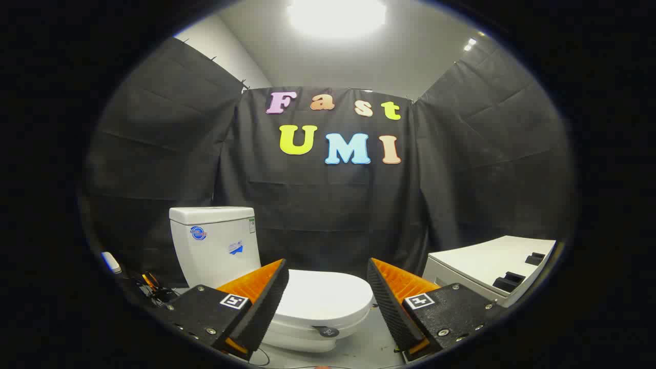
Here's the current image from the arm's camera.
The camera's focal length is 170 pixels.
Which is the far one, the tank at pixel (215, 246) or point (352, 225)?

Point (352, 225).

